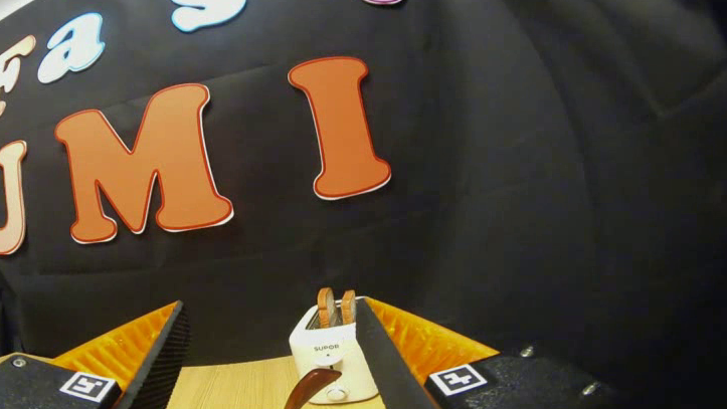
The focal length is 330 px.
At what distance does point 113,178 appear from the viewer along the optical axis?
437mm

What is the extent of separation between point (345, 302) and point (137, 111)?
0.53 metres

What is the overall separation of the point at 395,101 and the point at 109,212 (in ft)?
1.96

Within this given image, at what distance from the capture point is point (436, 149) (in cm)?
62.6

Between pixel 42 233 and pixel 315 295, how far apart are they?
57.0 centimetres

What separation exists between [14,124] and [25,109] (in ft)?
0.16

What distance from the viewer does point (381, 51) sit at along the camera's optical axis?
604 mm

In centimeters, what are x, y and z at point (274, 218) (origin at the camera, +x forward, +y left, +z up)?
(53.7, 15.2, -2.9)

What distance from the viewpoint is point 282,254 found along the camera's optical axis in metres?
0.55

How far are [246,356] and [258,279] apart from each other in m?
0.21

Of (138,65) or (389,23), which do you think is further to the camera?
(389,23)

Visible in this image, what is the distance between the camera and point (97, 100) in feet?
1.41

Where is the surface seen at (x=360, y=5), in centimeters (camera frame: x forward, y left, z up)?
(60.3, -2.8, 50.2)

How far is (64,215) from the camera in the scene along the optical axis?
40.9cm

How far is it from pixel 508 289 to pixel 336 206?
409mm

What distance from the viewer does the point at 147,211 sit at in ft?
1.51

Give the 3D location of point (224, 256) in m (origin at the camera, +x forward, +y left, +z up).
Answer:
(0.516, 0.235, -0.110)

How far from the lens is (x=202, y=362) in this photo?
0.54 m

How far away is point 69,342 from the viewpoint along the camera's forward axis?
42.7cm

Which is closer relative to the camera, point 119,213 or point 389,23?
point 119,213

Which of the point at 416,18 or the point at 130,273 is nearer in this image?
the point at 130,273
